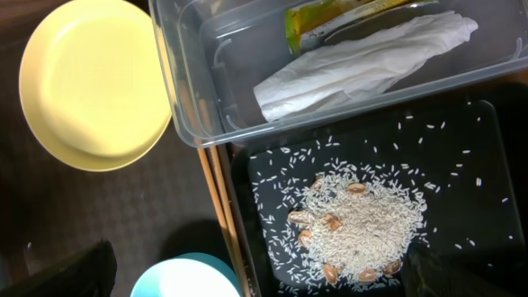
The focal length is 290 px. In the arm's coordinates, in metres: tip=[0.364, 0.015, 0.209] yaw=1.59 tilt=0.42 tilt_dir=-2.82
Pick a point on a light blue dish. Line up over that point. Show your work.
Light blue dish: pixel (187, 289)
Going straight down, the gripper lands at: (283, 188)
Gap right in the image: about -0.106 m
Gap up in the image: about -0.117 m
Image right, in the arm's axes = (cos(yaw), sin(yaw)) = (cos(1.59), sin(1.59)) = (-0.019, 1.000)
Image up, in the arm's axes = (-sin(yaw), cos(yaw)) = (-1.000, -0.019)
Move = gap right * image right + gap up * image up = -0.106 * (-0.019, 1.000) + (-0.117) * (-1.000, -0.019) = (0.119, -0.104) m
New position = tip + move = (0.364, 0.015) + (0.119, -0.104) = (0.483, -0.089) m
Length of the move = sqrt(0.119^2 + (-0.104)^2) = 0.158 m
Already lined up (within 0.02 m)? 0.158 >= 0.02, so no
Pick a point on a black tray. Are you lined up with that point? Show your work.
Black tray: pixel (469, 214)
Going straight down, the gripper lands at: (283, 188)
Gap right in the image: about 0.183 m
Gap up in the image: about -0.022 m
Image right, in the arm's axes = (cos(yaw), sin(yaw)) = (cos(1.59), sin(1.59)) = (-0.019, 1.000)
Image up, in the arm's axes = (-sin(yaw), cos(yaw)) = (-1.000, -0.019)
Move = gap right * image right + gap up * image up = 0.183 * (-0.019, 1.000) + (-0.022) * (-1.000, -0.019) = (0.019, 0.183) m
New position = tip + move = (0.364, 0.015) + (0.019, 0.183) = (0.383, 0.198) m
Length of the move = sqrt(0.019^2 + 0.183^2) = 0.184 m
Lined up (within 0.02 m)? 0.184 >= 0.02, so no
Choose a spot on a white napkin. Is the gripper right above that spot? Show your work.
White napkin: pixel (343, 73)
Going straight down, the gripper lands at: (283, 188)
Gap right in the image: about 0.055 m
Gap up in the image: about 0.111 m
Image right, in the arm's axes = (cos(yaw), sin(yaw)) = (cos(1.59), sin(1.59)) = (-0.019, 1.000)
Image up, in the arm's axes = (-sin(yaw), cos(yaw)) = (-1.000, -0.019)
Move = gap right * image right + gap up * image up = 0.055 * (-0.019, 1.000) + 0.111 * (-1.000, -0.019) = (-0.112, 0.053) m
New position = tip + move = (0.364, 0.015) + (-0.112, 0.053) = (0.252, 0.068) m
Length of the move = sqrt((-0.112)^2 + 0.053^2) = 0.124 m
Lined up (within 0.02 m)? 0.124 >= 0.02, so no
